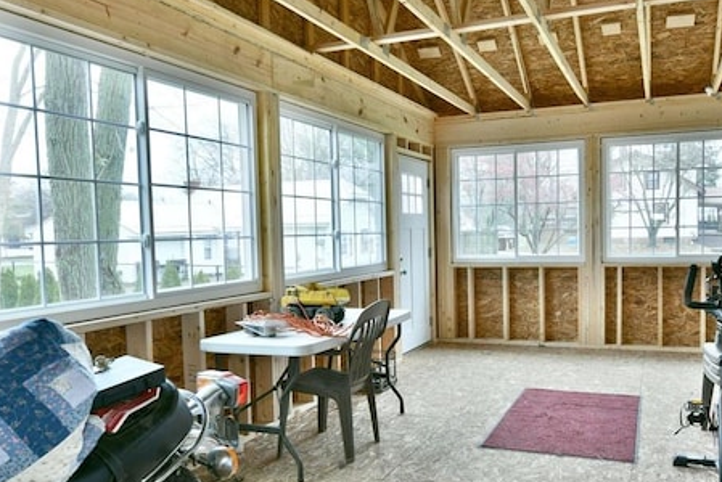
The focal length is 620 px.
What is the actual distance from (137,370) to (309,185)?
127 inches

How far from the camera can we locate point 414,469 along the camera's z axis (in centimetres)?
350

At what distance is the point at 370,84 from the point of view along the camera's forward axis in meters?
5.93

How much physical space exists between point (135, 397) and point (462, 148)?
6116 millimetres

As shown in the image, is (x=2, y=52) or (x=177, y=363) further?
(x=177, y=363)

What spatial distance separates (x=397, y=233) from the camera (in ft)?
21.5

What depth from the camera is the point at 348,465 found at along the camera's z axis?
142 inches

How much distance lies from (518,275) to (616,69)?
8.27ft

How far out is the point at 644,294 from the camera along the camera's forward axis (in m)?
6.74

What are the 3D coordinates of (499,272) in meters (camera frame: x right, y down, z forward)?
(1.68, 0.38, 7.43)

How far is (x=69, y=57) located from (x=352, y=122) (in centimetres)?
287

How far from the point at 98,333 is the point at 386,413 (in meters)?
2.20

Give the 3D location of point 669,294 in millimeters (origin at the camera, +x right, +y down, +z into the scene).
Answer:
(3394, 591, 6597)

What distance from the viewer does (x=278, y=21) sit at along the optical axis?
4692 mm

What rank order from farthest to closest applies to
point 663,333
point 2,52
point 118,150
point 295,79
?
1. point 663,333
2. point 295,79
3. point 118,150
4. point 2,52

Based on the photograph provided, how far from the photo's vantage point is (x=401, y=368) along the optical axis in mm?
6185

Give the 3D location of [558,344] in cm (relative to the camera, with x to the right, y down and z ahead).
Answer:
(230, 121, 705)

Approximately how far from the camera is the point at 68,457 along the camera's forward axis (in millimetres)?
1565

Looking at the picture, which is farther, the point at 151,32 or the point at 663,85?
the point at 663,85

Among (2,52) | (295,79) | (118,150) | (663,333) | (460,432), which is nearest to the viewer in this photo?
(2,52)

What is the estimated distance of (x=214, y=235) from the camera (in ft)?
13.7

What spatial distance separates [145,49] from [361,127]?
265cm
